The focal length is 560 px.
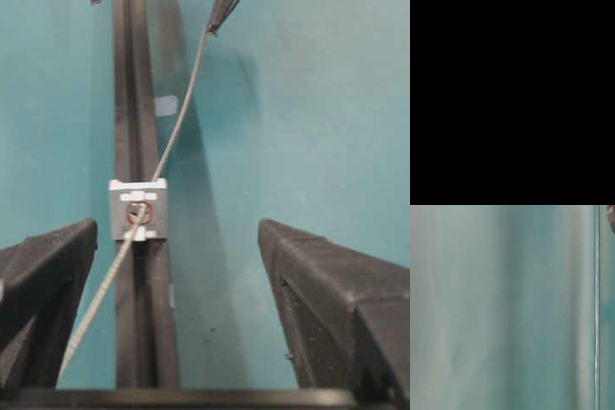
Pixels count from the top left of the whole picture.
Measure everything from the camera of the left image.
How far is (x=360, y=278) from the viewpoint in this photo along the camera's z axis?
0.09 m

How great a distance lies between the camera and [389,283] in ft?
0.29

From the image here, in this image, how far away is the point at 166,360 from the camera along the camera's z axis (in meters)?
0.17

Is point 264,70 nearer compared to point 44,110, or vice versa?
point 44,110

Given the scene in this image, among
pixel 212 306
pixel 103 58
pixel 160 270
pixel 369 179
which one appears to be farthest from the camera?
pixel 103 58

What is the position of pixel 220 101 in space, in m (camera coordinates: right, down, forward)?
(0.009, -0.060, 0.323)

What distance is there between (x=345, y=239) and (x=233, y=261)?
0.05 metres

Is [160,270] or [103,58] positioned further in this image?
[103,58]

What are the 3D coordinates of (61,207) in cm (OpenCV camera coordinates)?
(-6.7, 0.1, 25.7)

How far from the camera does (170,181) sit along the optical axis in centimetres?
27.7

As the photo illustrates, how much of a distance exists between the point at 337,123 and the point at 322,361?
22.2cm

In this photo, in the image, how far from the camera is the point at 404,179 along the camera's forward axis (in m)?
0.29

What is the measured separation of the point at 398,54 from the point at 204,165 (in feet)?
0.56

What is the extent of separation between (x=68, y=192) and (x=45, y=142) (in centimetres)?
4.0

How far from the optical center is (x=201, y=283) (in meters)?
0.23

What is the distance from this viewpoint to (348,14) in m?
0.40

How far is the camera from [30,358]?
112mm
